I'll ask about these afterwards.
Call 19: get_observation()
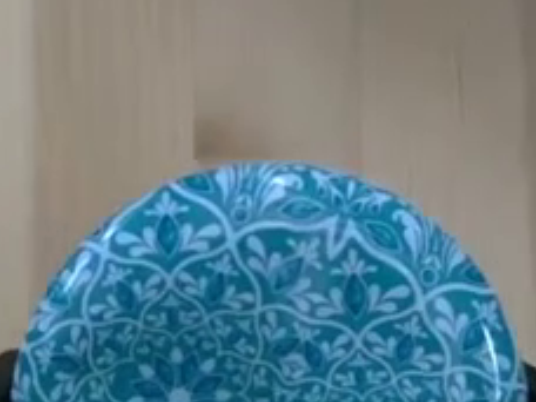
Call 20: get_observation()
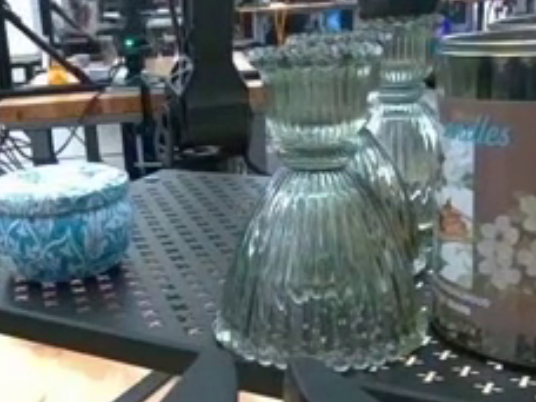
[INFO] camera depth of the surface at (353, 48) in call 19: 22.6 centimeters.
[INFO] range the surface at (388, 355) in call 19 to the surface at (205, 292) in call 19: 2.2 centimeters.
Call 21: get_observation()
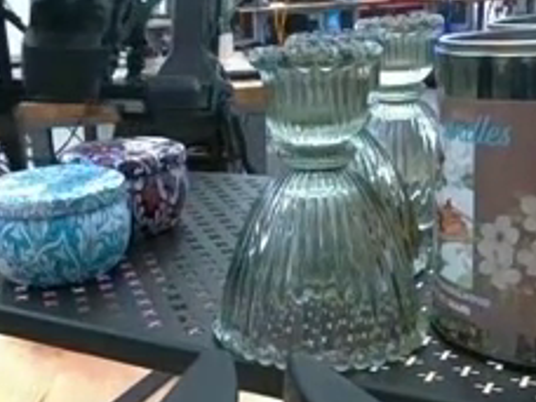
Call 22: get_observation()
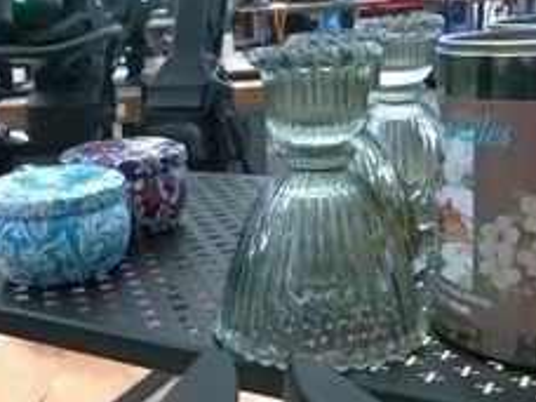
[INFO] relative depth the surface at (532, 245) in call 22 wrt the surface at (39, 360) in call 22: -32.2 centimeters.
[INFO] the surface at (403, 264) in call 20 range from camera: 24.6 centimeters.
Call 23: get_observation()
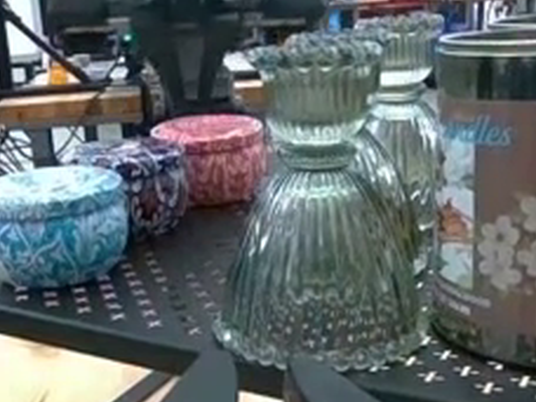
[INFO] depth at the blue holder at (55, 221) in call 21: 29.0 centimeters.
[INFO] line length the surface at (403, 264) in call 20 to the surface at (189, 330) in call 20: 7.4 centimeters.
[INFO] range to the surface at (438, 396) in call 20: 21.0 centimeters.
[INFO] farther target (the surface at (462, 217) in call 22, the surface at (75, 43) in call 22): The surface at (75, 43) in call 22.
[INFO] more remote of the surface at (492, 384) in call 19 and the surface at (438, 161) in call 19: The surface at (438, 161) in call 19.
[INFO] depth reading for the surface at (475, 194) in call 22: 21.8 centimeters.
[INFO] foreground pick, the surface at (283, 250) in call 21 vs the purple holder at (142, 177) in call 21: The surface at (283, 250) in call 21.
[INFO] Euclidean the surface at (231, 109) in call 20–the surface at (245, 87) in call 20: 2.4 centimeters.
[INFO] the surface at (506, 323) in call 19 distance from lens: 9.0 centimeters.
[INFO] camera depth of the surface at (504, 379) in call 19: 8.8 centimeters.
